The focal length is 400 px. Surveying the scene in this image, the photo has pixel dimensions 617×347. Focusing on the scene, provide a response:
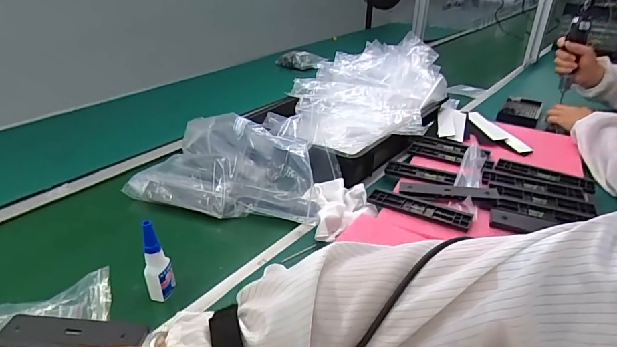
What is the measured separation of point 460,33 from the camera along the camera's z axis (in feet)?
6.478

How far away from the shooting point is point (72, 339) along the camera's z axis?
1.441ft

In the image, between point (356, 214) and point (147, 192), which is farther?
point (147, 192)

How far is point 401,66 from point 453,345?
760 millimetres

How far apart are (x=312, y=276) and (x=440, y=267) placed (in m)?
0.097

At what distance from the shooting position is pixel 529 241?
10.86 inches

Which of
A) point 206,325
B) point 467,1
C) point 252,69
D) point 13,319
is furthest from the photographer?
point 467,1

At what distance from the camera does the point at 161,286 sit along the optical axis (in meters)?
0.499

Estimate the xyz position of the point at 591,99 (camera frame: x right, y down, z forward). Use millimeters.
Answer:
(694, -182, 975)

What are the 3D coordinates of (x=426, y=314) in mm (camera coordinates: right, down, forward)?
(83, 99, 281)

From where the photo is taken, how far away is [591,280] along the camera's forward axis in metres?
0.231

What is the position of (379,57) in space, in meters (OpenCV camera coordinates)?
(0.167, -0.272, 0.936)

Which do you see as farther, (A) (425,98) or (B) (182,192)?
(A) (425,98)

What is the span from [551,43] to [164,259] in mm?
1828

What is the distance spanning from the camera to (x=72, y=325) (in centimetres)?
45.6

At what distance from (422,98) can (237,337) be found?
73.2 cm

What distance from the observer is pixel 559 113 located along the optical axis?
0.925 meters

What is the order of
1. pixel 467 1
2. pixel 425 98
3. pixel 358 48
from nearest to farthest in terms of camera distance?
pixel 425 98 < pixel 358 48 < pixel 467 1

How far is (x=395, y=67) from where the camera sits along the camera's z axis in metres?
0.919

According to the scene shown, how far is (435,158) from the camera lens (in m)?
0.773

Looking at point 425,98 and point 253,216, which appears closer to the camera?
point 253,216

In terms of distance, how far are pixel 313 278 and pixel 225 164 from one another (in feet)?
1.363

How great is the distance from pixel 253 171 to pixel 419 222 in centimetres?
30.8
